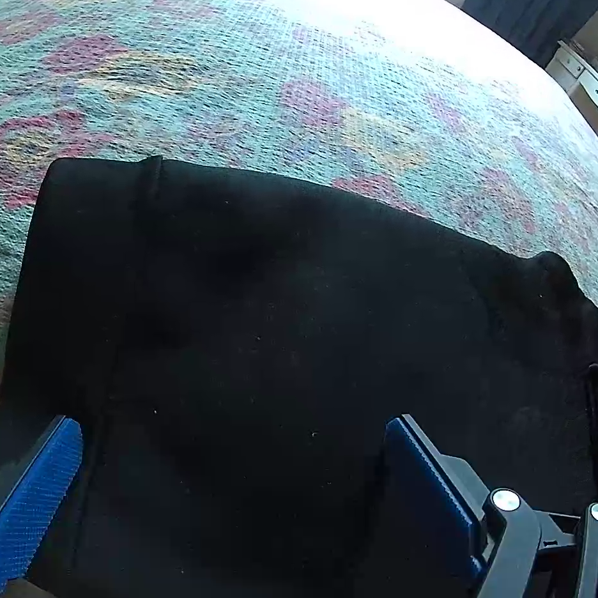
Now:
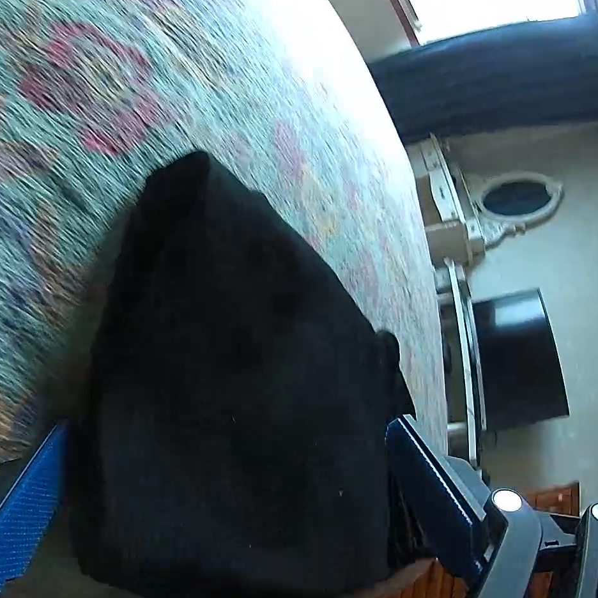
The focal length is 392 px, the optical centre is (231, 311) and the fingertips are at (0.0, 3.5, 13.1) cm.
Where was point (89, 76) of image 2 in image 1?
[12, 156]
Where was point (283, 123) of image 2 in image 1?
[300, 82]
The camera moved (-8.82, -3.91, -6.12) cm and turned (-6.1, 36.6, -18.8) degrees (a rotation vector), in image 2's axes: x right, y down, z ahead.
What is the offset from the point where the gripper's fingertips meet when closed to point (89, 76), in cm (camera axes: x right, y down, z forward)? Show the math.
Match in image 1: (12, 156)
Lens distortion: too large to triangulate
Estimated depth ≈ 12.3 cm
Right of the camera ≈ -5.5 cm
Down from the camera ≈ -9.0 cm
Offset = (right, down, depth) − fingertips = (-5.5, -9.0, 12.3) − (0.0, 3.5, 13.1) = (-5.5, -12.5, -0.8) cm
Would the fingertips close on that exact spot? no
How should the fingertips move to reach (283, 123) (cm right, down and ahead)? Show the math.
Match in image 1: (300, 82)
Lens distortion: too large to triangulate
Estimated depth ≈ 29.1 cm
Right of the camera ≈ 4.3 cm
Down from the camera ≈ -15.3 cm
Offset = (right, down, depth) − fingertips = (4.3, -15.3, 29.1) − (0.0, 3.5, 13.1) = (4.3, -18.8, 16.0) cm
Would the fingertips close on that exact spot? no
